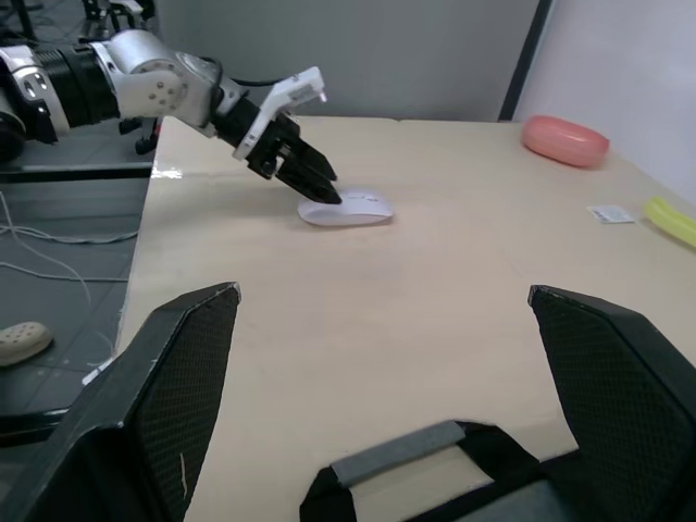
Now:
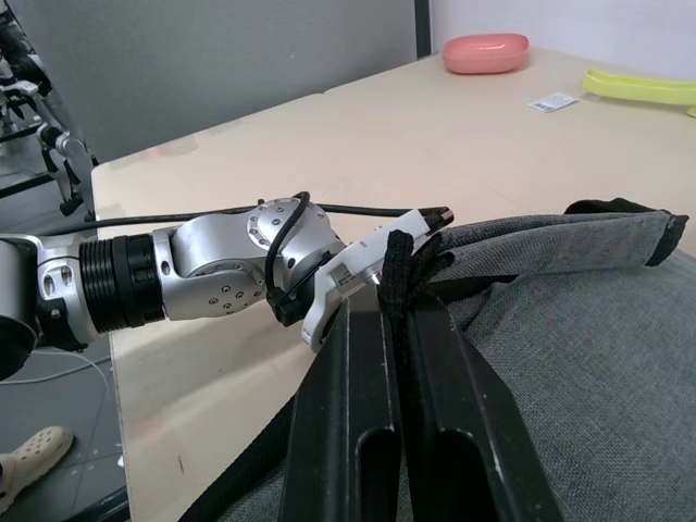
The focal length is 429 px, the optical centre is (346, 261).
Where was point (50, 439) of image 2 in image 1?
[31, 334]
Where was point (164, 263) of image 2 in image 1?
moved
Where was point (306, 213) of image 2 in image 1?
moved
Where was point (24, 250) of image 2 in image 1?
moved
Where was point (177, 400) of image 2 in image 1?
hidden
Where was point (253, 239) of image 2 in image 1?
moved
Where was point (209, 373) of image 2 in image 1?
hidden
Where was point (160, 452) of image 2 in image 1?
hidden
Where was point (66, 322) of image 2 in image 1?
moved
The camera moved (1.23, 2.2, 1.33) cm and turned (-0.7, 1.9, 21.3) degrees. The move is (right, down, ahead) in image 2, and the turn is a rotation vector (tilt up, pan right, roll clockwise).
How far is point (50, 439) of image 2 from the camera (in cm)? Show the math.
In image 1: (31, 334)
Lens distortion: small
Without the rotation = (31, 334) rotated by (0.7, -1.9, -21.3) degrees = (59, 445)
Shift in x = 59 − 50 = 9 px, too small to triangulate
Depth by eye ≈ 110.0 cm
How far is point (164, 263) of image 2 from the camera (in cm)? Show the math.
In image 1: it moved, so can't triangulate
Depth by eye ≈ 25.0 cm
